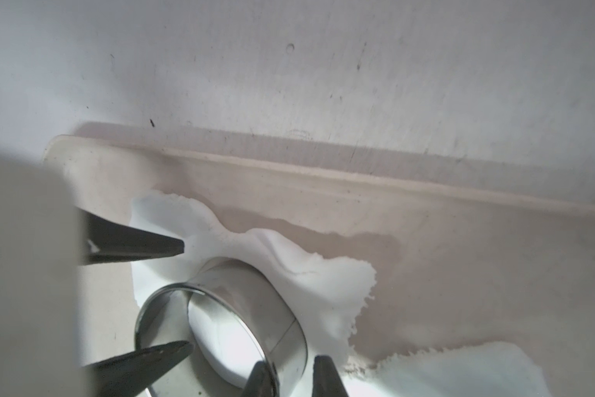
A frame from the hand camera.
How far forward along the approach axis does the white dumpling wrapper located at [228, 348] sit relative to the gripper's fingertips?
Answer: 2.9 cm
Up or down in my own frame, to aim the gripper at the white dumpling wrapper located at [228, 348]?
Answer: down
